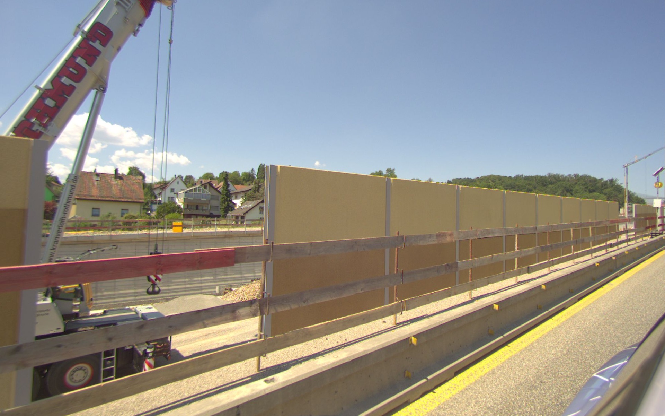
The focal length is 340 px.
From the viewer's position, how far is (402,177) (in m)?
13.4

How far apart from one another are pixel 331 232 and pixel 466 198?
847 centimetres

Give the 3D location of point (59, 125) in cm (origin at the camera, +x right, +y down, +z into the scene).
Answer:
(-850, -240, 1089)

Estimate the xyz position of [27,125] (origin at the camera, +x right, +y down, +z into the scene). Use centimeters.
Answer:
(-900, -227, 1030)

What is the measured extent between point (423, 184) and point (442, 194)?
4.54ft

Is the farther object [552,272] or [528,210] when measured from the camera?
[528,210]

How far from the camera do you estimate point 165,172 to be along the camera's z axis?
43.2 feet

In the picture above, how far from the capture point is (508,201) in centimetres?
1940

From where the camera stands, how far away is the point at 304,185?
10.3 meters

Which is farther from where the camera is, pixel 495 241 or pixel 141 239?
pixel 141 239

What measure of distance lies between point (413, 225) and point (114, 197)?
54789 millimetres

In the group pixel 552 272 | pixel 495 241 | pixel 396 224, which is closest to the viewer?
pixel 552 272

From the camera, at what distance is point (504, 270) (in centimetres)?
1879

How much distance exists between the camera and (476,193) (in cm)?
1711

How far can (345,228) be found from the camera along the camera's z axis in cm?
1135

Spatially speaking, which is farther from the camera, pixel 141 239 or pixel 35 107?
pixel 141 239

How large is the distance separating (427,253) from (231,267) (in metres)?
21.3

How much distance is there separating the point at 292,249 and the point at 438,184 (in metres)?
7.91

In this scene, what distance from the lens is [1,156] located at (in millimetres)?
6072

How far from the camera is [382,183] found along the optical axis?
12595 mm

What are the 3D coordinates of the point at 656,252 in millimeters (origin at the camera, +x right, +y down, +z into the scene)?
(10765, 1520, 11281)

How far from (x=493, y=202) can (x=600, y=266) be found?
1172 centimetres

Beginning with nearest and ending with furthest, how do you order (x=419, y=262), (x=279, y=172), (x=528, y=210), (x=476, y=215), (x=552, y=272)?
1. (x=552, y=272)
2. (x=279, y=172)
3. (x=419, y=262)
4. (x=476, y=215)
5. (x=528, y=210)
